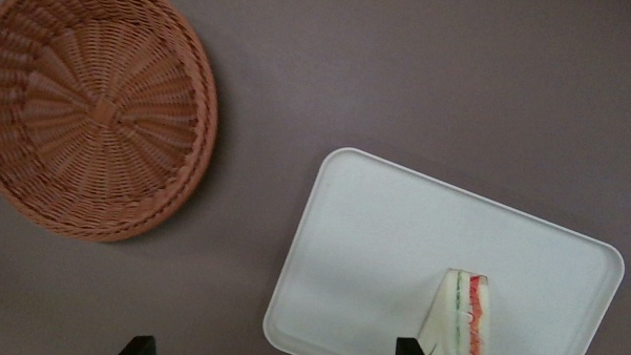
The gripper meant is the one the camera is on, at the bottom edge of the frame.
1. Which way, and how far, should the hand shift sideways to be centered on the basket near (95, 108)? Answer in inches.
9.6 in to the left
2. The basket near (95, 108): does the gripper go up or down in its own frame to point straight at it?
up
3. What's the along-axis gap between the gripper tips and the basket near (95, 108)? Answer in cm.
34.9 cm
